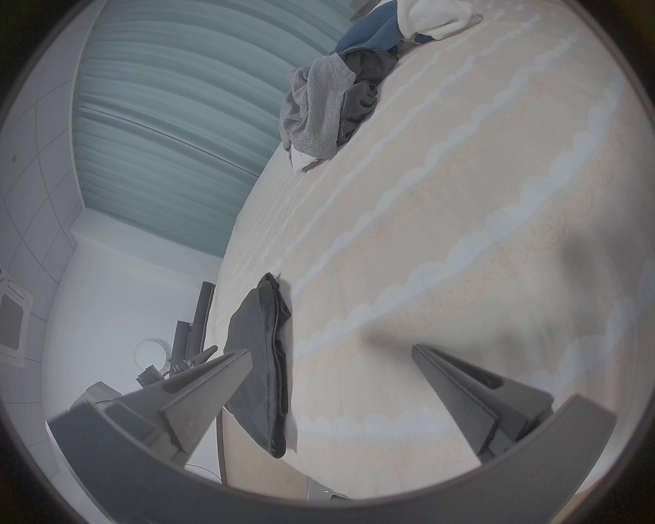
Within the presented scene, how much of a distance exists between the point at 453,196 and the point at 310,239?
0.17 meters

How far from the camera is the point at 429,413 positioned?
0.07 metres

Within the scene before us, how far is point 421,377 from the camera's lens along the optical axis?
0.08 metres

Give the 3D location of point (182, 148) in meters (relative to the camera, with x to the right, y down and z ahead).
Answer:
(-1.352, -1.062, 1.170)

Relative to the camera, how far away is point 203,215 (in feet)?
6.14

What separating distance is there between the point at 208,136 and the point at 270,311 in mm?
1789

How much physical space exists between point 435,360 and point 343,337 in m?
0.08

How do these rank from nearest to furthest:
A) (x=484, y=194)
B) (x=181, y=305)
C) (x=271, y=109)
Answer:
(x=484, y=194) → (x=271, y=109) → (x=181, y=305)

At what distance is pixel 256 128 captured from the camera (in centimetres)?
120.0

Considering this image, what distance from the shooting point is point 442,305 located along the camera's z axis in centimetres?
8.6

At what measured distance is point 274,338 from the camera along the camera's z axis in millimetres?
189

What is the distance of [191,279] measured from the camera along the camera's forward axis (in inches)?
86.03

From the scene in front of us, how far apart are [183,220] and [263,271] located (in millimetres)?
2375

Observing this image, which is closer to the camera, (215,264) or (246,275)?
(246,275)

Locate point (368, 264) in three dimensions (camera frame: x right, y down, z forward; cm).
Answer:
(3.3, 0.2, 13.9)

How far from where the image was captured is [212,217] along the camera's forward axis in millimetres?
1924

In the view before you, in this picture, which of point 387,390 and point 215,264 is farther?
point 215,264

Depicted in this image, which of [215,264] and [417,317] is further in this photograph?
[215,264]

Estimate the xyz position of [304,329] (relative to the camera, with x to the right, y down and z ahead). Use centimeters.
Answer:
(-2.5, 7.2, 18.1)

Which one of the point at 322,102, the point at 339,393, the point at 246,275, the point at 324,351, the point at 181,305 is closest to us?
the point at 339,393

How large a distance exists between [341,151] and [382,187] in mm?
141

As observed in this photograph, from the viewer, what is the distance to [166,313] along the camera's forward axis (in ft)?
6.43

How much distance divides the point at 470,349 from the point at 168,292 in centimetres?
323.3
